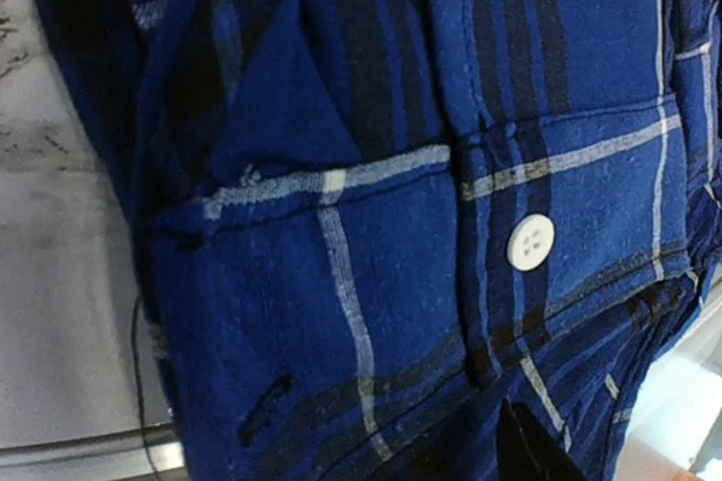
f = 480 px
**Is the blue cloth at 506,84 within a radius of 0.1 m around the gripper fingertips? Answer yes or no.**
Yes

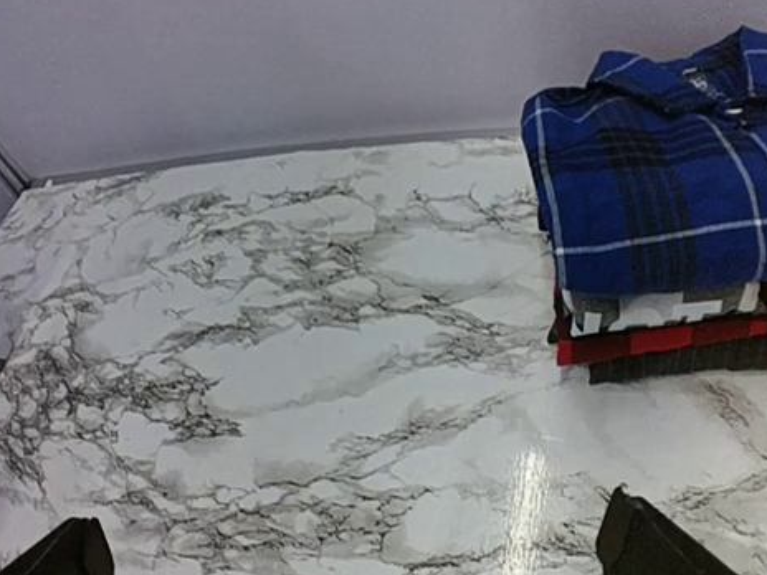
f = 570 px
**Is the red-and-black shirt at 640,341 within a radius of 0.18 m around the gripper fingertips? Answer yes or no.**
No

